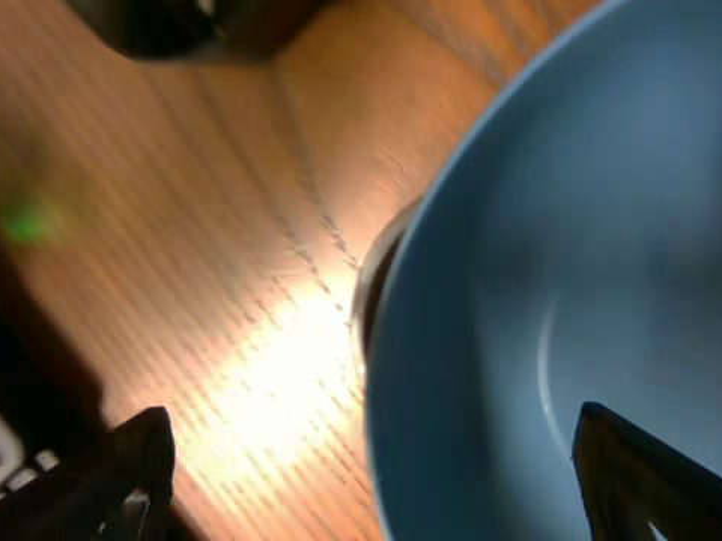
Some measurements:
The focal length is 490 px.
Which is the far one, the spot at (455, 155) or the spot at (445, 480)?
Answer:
the spot at (445, 480)
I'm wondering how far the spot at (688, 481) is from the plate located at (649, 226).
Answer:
8.9 centimeters
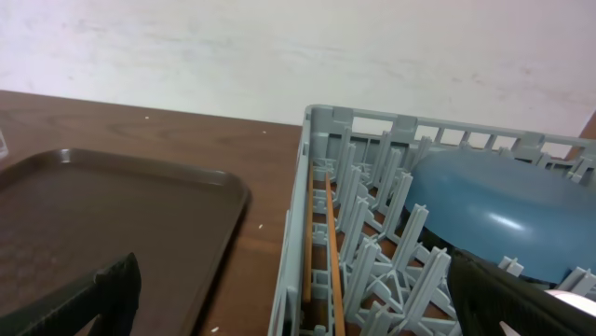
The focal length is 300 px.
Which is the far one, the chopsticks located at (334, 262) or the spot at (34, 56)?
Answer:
the spot at (34, 56)
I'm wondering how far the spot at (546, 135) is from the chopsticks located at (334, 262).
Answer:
35.4 centimeters
